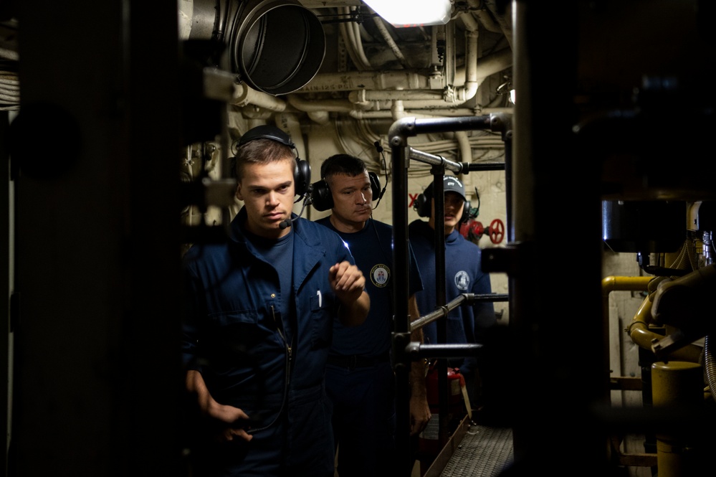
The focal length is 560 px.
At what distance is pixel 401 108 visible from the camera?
464 cm

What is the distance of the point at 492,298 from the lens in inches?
95.7

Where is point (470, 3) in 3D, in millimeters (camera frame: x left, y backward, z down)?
(-644, -3230, -1346)

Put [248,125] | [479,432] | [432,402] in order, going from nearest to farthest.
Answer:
1. [479,432]
2. [432,402]
3. [248,125]

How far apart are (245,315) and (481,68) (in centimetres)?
330

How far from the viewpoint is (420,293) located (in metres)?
3.36

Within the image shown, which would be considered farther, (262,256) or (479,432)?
(479,432)

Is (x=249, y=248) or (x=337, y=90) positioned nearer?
(x=249, y=248)

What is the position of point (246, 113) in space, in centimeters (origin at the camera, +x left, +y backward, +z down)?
(93, -471, -104)

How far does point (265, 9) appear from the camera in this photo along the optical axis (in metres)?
2.28

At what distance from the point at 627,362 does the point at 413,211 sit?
229 centimetres

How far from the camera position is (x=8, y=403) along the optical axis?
155 cm

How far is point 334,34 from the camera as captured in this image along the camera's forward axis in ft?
16.3

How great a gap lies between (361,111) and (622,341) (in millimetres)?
3011

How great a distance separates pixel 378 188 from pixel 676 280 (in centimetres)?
191

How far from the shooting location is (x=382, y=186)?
17.3 feet

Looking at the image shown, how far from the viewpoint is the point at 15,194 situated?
0.89m

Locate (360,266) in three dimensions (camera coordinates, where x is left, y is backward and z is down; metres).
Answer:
(-0.01, -2.92, 0.14)

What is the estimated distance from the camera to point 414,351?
5.01 ft

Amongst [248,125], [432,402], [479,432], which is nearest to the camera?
[479,432]

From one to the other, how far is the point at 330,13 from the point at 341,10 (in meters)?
0.12

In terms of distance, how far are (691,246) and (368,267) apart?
4.82 feet

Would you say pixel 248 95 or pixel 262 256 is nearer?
pixel 262 256
